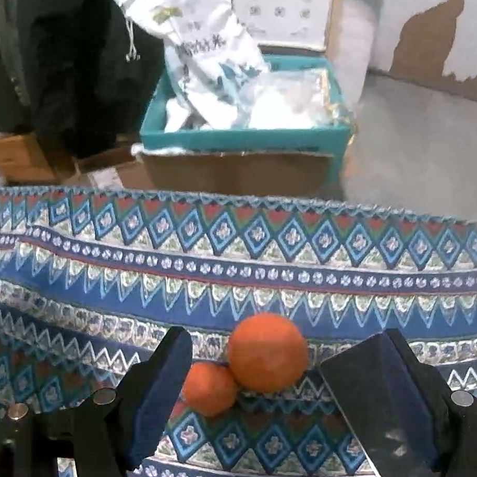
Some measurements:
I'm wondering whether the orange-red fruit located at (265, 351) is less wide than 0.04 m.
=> No.
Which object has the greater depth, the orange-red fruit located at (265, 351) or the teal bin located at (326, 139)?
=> The teal bin.
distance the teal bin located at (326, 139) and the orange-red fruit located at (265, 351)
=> 0.380 m.
